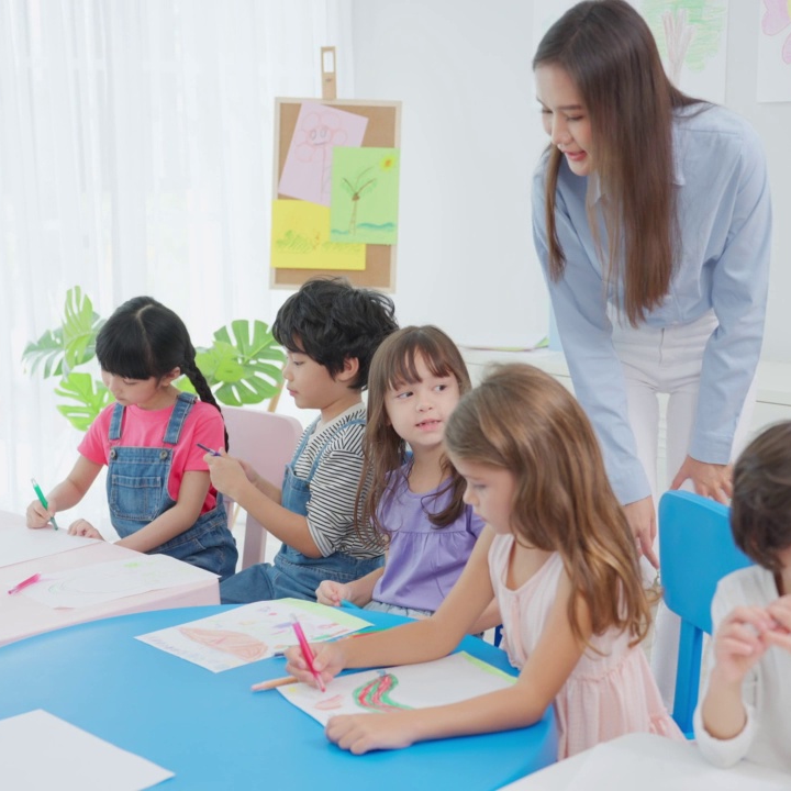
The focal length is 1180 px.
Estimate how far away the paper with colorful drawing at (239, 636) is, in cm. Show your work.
Edges: (136, 637), (370, 624)
Actual span ≈ 28.3 cm
Apparent span = √((370 − 136)² + (637 − 624)²) = 234 px
Distance = focal length × actual span / apparent span = 1180 × 28.3 / 234 = 142.7 cm
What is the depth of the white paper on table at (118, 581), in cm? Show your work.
Edges: (31, 598), (190, 564)
Actual span ≈ 23.5 cm
Apparent span = √((190 − 31)² + (598 − 564)²) = 163 px
Distance = focal length × actual span / apparent span = 1180 × 23.5 / 163 = 170.1 cm
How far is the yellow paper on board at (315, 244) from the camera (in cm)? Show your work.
Edges: (270, 245), (366, 245)
Actual span ≈ 30.6 cm
Apparent span = 366 − 270 = 96 px
Distance = focal length × actual span / apparent span = 1180 × 30.6 / 96 = 376.1 cm
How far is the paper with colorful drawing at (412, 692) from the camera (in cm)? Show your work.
Edges: (296, 707), (500, 669)
Actual span ≈ 22.1 cm
Apparent span = √((500 − 296)² + (707 − 669)²) = 208 px
Distance = focal length × actual span / apparent span = 1180 × 22.1 / 208 = 125.4 cm
